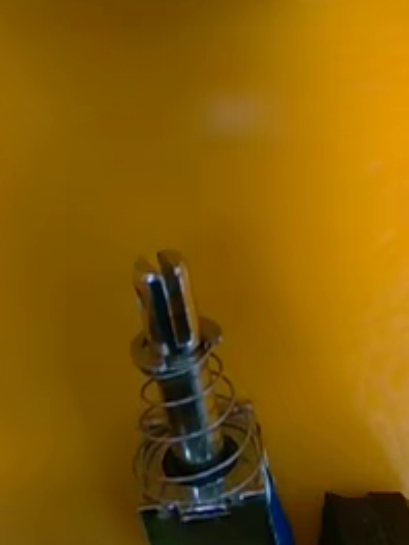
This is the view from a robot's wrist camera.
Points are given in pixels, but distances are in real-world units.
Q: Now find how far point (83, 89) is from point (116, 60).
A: 0.4 cm
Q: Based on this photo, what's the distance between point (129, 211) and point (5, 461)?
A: 3.6 cm
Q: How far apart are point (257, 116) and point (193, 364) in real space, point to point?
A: 2.6 cm
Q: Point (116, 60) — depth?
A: 7.8 cm
